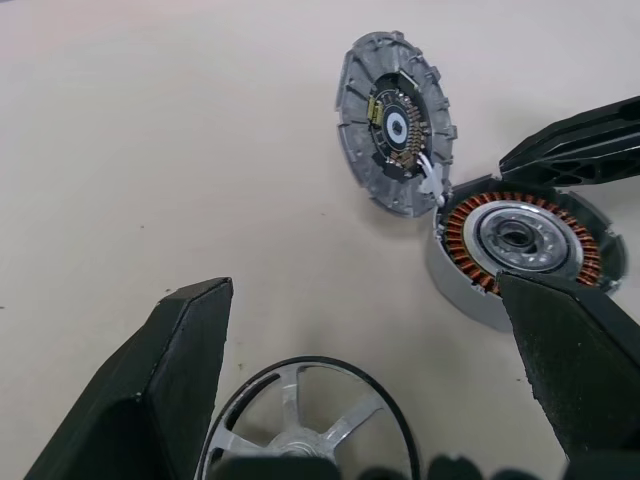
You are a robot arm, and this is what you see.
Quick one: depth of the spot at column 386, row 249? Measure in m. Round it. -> 0.22 m
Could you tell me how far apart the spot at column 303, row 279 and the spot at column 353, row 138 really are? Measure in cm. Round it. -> 8 cm
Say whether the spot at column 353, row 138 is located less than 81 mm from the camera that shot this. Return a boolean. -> False
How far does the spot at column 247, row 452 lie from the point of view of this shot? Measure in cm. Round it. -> 14 cm
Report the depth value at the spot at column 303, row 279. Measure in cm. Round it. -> 21 cm
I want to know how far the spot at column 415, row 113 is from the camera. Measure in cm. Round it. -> 21 cm
